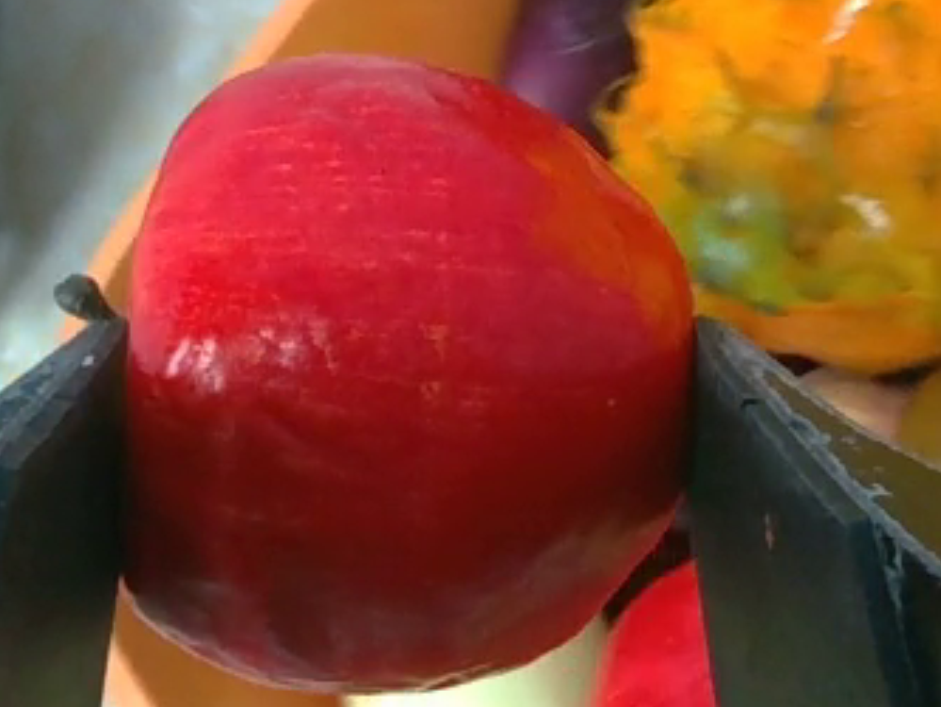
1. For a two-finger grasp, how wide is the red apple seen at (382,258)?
About 59 mm.
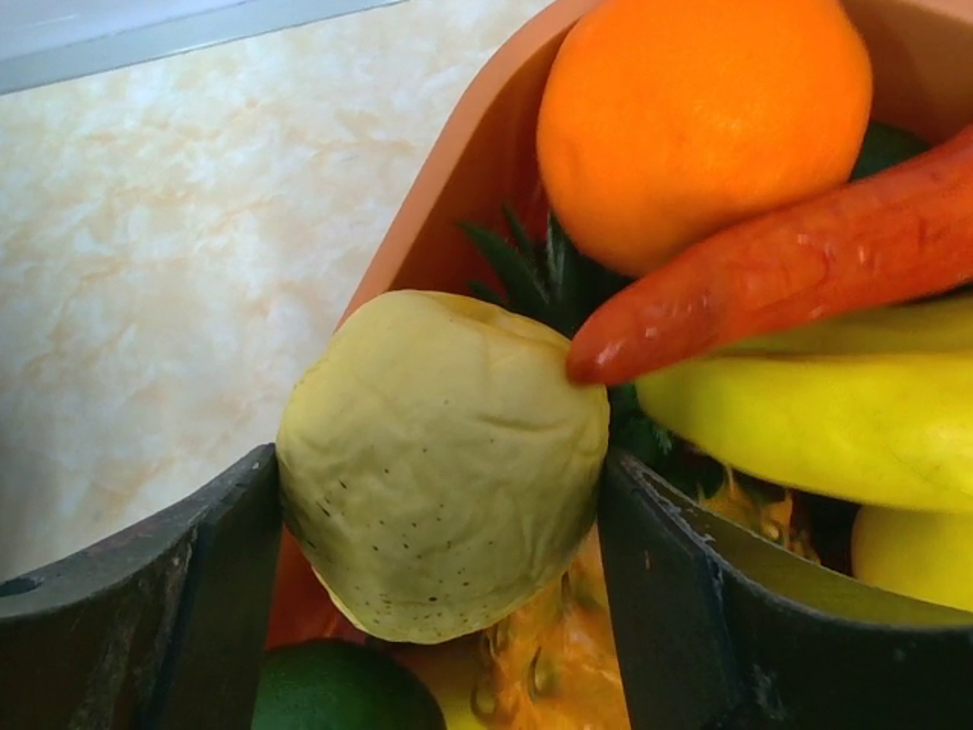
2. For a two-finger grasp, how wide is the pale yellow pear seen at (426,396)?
About 64 mm.
